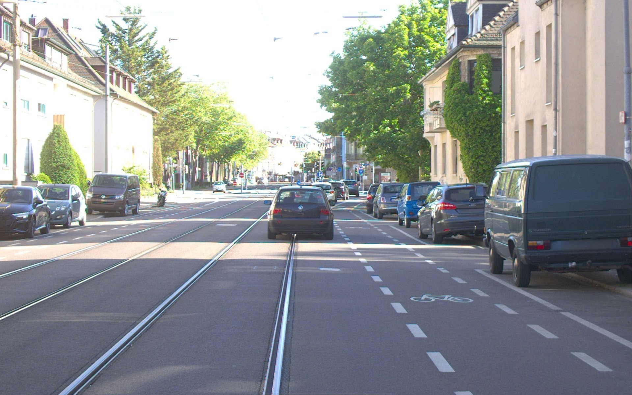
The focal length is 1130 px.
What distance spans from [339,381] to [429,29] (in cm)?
5752

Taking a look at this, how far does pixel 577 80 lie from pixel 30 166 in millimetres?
24693

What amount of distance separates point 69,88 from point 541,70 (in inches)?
1477

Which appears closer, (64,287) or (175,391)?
(175,391)

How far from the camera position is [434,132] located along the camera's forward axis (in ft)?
184

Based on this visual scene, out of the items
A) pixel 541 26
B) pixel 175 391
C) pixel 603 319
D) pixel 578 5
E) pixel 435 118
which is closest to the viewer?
pixel 175 391

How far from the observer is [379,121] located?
64.0m

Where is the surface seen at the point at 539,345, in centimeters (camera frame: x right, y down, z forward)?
(220, 147, 1096)

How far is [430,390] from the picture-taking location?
8.45m

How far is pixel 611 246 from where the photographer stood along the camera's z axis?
15.6 m

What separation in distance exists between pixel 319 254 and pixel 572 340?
506 inches

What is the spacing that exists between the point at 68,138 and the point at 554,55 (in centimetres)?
3014

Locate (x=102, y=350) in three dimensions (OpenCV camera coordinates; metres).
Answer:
(-1.93, 1.42, 10.27)

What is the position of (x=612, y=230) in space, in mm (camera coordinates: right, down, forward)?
(4153, 507, 15710)

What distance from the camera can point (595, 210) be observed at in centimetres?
1572

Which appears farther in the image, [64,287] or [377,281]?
[377,281]

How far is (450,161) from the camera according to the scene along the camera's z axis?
57.1 metres

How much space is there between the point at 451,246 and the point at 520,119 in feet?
33.6

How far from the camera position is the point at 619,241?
51.7 ft

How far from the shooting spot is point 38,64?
53272 mm

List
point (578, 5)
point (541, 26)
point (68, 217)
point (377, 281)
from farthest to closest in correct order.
point (68, 217) → point (541, 26) → point (578, 5) → point (377, 281)

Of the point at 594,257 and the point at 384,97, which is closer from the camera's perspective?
the point at 594,257

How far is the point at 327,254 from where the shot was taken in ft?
78.6
